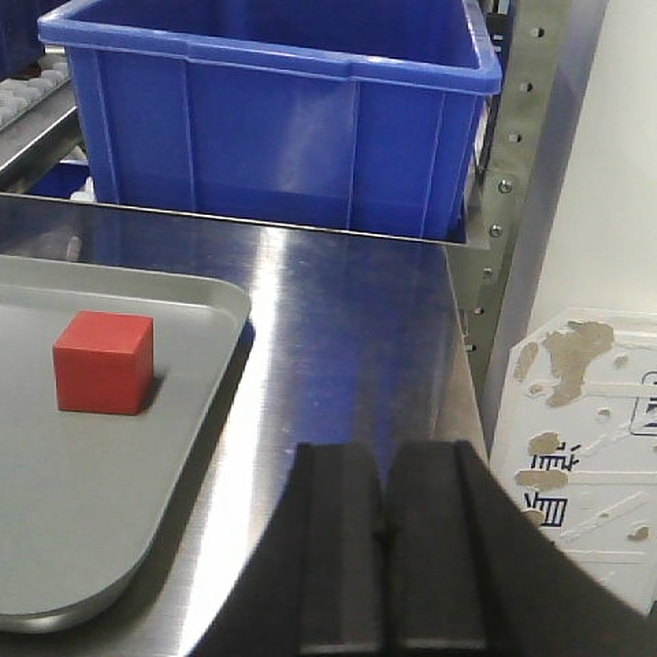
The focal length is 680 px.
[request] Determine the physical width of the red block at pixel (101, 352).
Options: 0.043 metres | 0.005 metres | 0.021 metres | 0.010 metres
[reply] 0.043 metres
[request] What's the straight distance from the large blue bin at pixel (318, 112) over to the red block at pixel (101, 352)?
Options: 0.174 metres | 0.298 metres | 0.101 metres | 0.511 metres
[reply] 0.298 metres
